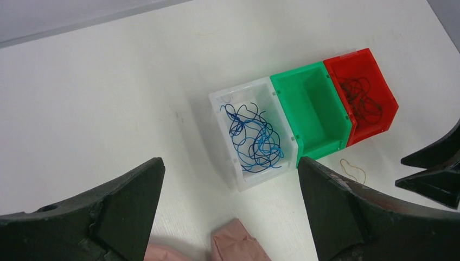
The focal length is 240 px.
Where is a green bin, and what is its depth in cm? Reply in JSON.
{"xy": [317, 115], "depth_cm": 52.2}
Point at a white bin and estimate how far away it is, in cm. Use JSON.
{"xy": [254, 92], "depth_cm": 45.8}
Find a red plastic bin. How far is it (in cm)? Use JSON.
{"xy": [359, 84], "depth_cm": 52.9}
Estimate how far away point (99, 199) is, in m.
0.081
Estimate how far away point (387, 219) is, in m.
0.063
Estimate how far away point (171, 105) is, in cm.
47.4
